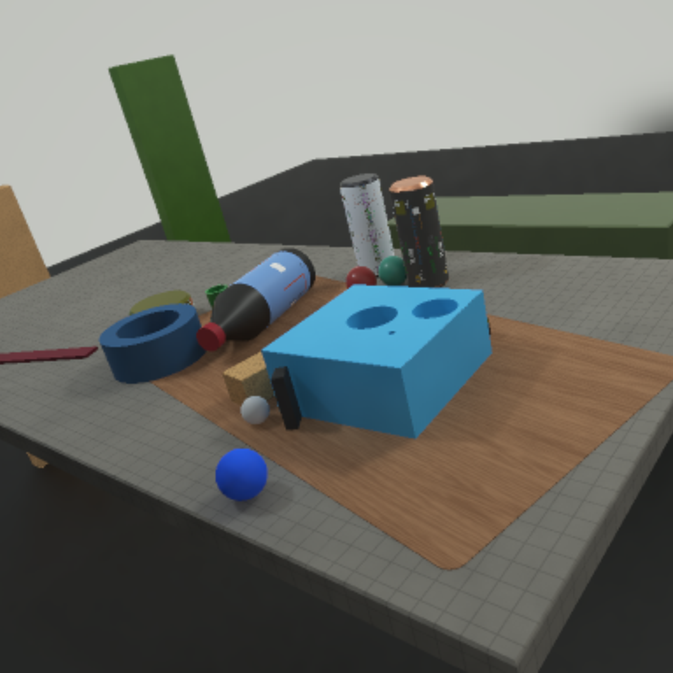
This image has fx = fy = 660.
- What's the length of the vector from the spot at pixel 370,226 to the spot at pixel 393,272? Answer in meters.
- About 0.078m
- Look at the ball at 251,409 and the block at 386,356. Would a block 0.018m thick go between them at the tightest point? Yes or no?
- No
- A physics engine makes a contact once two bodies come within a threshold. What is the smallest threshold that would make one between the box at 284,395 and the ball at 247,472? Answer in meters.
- About 0.066m
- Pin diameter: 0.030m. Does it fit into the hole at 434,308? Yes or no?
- Yes
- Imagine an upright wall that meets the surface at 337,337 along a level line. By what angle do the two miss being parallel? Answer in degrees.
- About 90 degrees
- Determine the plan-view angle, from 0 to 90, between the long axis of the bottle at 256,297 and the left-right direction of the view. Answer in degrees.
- About 65 degrees
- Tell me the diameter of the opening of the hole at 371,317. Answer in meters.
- About 0.049m
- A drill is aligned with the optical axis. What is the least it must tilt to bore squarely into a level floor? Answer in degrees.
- About 66 degrees
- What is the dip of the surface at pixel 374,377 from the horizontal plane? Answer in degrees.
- About 90 degrees
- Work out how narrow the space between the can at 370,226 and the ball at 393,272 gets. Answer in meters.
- About 0.023m
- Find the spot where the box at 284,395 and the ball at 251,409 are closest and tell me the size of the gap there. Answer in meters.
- About 0.018m
